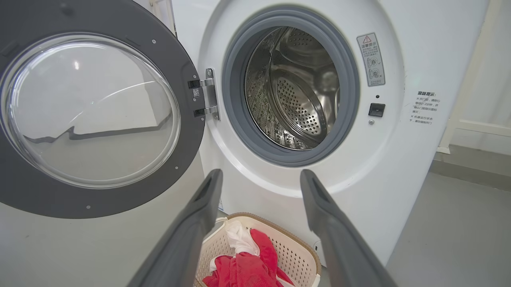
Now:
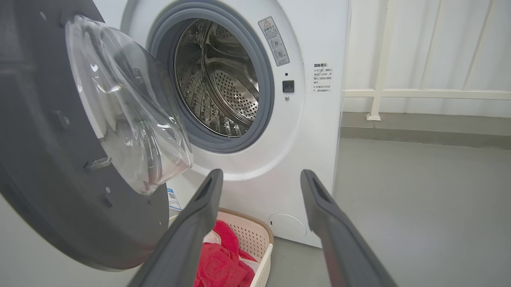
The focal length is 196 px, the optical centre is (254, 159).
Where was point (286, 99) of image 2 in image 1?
[371, 122]
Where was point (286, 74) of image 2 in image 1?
[377, 96]
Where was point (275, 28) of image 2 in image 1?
[376, 46]
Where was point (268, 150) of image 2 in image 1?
[332, 172]
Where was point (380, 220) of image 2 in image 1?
[440, 272]
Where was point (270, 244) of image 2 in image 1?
[318, 275]
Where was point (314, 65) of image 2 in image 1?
[418, 93]
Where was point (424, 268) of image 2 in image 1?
out of view
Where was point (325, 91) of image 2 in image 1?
[425, 123]
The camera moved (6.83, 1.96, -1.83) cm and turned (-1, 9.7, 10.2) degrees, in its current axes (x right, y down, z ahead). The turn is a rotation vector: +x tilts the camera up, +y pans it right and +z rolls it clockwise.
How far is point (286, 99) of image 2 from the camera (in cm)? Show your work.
Same point in image 1: (371, 122)
Lens distortion: small
Without the rotation = (371, 122) rotated by (1, -9.7, -10.2) degrees = (322, 106)
Disparity in x = 322 - 286 = 36 px
Pixels from centre = 322 - 254 = 68 px
Depth = (focal length * move right - pixels from centre * move ahead) / disparity = (196 * 6.83 - 68 * (-1.83)) / 36 = (1338.68 - (-124.44)) / 36 = 1463.12 / 36 = 40.6 cm
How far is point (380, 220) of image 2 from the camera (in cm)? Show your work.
Same point in image 1: (440, 272)
Lens distortion: too large to triangulate
Depth: about 64.5 cm
